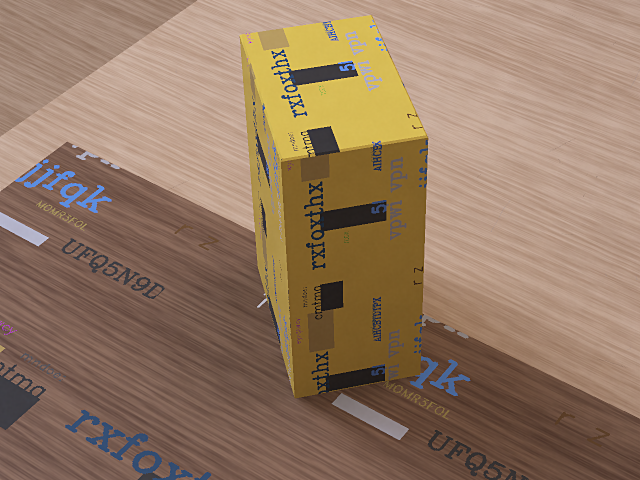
### Range to the surface at (x=398, y=302)?
63.3 cm

### does the box located at (x=337, y=202) exceed 100 cm in distance from the camera
Write 1 for yes and 0 for no.
0

### Which would the camera see as farther away: the surface at (x=48, y=270) or the surface at (x=90, y=476)?
the surface at (x=48, y=270)

### how far apart the surface at (x=90, y=476) and the box located at (x=337, y=202)
17.3 cm

### If I'm looking through this camera, how far away is the surface at (x=402, y=159)?
57.6 cm

### What distance separates the surface at (x=317, y=268) from the camera?
60.7 cm

